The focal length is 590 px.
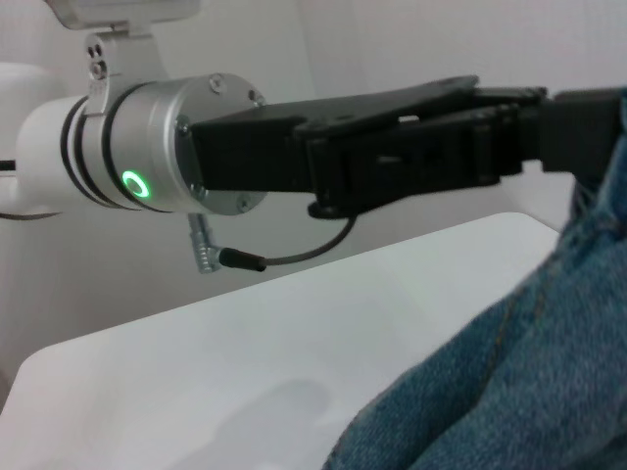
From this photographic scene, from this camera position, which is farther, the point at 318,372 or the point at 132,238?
the point at 132,238

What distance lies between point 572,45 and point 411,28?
28.6cm

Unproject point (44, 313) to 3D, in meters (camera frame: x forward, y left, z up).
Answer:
(1.267, 0.583, -0.164)

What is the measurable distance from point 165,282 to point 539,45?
940mm

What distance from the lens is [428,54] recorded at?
2.357 ft

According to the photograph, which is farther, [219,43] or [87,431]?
[219,43]

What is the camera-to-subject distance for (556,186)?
605 millimetres

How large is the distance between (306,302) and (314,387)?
134 millimetres

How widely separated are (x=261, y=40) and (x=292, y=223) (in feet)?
1.178

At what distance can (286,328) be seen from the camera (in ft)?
1.830

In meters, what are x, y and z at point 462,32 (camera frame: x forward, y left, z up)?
(0.636, -0.152, 0.217)

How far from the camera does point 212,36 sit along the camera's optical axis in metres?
1.078

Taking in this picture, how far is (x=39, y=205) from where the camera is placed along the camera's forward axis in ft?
0.961

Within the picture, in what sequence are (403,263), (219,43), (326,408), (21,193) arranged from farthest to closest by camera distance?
(219,43)
(403,263)
(326,408)
(21,193)

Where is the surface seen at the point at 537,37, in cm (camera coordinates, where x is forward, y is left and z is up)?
(52.7, -19.1, 17.5)

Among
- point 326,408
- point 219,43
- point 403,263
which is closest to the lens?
point 326,408

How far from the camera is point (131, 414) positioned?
49.1cm

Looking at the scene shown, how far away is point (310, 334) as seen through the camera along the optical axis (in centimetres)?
54.1

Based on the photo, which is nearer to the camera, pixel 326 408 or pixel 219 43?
pixel 326 408

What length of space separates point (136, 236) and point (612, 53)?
0.978m

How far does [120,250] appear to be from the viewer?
1.223 metres

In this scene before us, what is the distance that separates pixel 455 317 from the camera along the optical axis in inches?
20.35

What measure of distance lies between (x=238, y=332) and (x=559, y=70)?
0.372 metres
